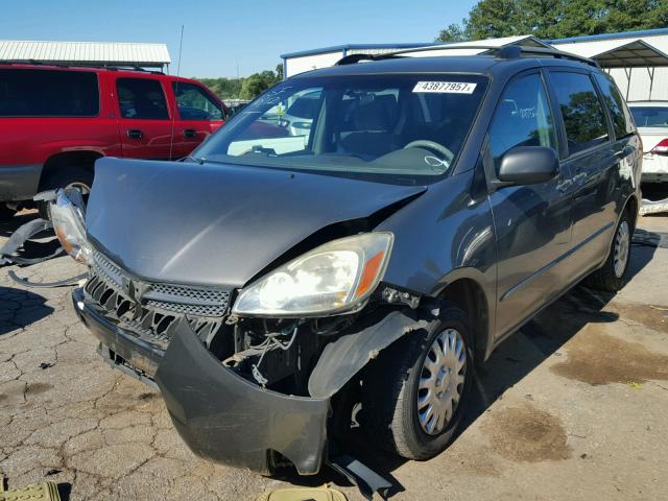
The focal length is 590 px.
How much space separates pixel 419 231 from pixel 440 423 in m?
0.95

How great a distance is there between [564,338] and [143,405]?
292 centimetres

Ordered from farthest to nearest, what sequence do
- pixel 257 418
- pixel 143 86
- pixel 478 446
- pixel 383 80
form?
1. pixel 143 86
2. pixel 383 80
3. pixel 478 446
4. pixel 257 418

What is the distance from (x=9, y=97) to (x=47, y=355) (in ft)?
14.3

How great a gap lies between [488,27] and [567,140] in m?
59.5

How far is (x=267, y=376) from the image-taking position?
2.13m

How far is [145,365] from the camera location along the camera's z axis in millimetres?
2324

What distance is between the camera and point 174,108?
854 centimetres

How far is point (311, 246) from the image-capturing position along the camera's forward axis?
7.36ft

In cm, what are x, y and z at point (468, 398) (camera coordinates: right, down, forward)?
(73, 80, 321)

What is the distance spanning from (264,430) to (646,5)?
49061 millimetres

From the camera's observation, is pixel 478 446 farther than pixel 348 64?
No

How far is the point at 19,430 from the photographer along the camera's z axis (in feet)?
9.74

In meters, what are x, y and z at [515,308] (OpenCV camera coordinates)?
(1.00, 0.32, 3.26)

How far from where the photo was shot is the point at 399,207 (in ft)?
8.03

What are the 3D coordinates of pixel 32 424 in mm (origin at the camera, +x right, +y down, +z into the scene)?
(-1542, 890, 3027)

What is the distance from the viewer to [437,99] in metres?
3.22

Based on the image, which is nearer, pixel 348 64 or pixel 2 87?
pixel 348 64

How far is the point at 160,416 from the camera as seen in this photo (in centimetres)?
311

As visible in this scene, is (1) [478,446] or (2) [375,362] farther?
(1) [478,446]

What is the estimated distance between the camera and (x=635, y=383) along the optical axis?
11.8ft

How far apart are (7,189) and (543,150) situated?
6.15m

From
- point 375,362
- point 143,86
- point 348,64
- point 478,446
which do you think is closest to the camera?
point 375,362
